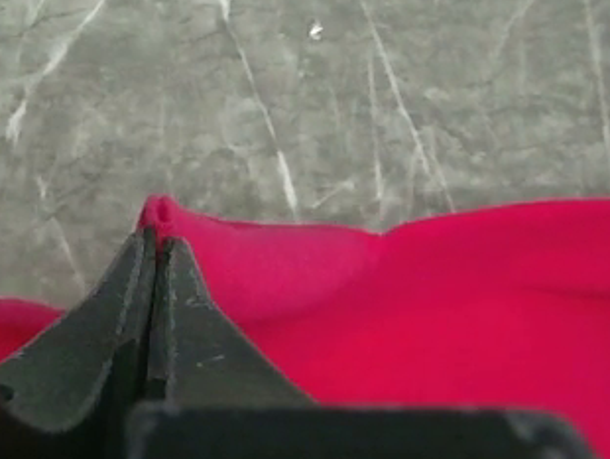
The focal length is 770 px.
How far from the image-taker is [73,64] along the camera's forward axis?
0.358 metres

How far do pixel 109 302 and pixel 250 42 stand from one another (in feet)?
1.100

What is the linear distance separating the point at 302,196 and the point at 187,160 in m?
0.067

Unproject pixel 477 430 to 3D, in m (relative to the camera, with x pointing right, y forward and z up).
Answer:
(0.007, 0.035, -0.008)

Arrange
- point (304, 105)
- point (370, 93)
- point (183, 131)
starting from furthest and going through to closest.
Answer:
1. point (370, 93)
2. point (304, 105)
3. point (183, 131)

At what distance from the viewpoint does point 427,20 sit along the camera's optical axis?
1.650ft

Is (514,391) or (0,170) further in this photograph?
(514,391)

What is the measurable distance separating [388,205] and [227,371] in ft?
1.189

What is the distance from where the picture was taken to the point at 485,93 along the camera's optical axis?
51.2 centimetres

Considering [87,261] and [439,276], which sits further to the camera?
[439,276]

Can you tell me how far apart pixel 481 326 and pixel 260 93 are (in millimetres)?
177

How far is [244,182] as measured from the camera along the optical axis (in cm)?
39.4

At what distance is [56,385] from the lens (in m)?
0.077

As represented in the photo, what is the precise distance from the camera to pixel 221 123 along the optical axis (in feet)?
1.298

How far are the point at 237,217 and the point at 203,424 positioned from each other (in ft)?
1.161

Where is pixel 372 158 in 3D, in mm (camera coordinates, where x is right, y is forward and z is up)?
(37, 445, 41)

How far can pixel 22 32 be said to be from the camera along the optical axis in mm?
347

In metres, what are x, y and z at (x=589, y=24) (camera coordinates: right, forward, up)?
(0.210, 0.596, 0.154)

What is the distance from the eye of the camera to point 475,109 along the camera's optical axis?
0.503 m

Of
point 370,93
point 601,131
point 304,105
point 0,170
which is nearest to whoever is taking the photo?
point 0,170

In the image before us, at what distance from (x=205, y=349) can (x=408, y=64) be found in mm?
414

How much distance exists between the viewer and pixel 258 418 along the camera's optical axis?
0.111 ft

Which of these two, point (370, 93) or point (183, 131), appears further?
point (370, 93)
